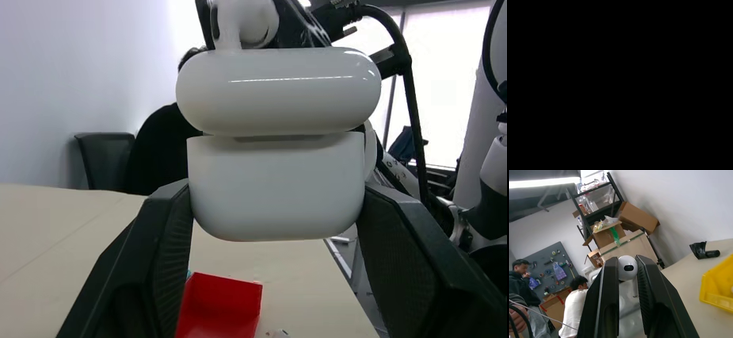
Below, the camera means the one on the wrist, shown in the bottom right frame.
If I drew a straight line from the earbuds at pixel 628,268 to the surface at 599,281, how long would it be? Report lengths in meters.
0.03 meters

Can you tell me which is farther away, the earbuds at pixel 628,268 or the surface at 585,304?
the earbuds at pixel 628,268

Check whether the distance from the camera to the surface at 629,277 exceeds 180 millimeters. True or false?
false

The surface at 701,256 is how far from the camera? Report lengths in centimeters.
69 centimeters

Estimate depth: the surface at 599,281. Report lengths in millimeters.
71 millimeters

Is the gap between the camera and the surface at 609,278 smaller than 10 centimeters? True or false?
true

